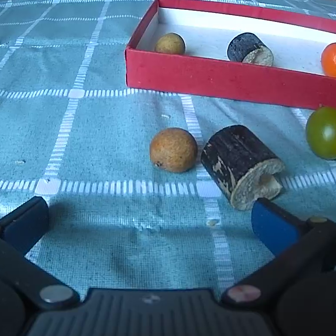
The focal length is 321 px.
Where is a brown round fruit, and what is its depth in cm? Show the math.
Pixel: (170, 43)
Opposite edges: (156, 42), (185, 44)
Apparent size = √((185 - 156)² + (44 - 42)²) = 29 px
True size ≈ 2.6 cm
Distance = focal length × true size / apparent size = 321 × 2.6 / 29 = 28.8 cm
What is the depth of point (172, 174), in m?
0.185
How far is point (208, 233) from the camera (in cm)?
14.9
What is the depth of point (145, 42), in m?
0.316
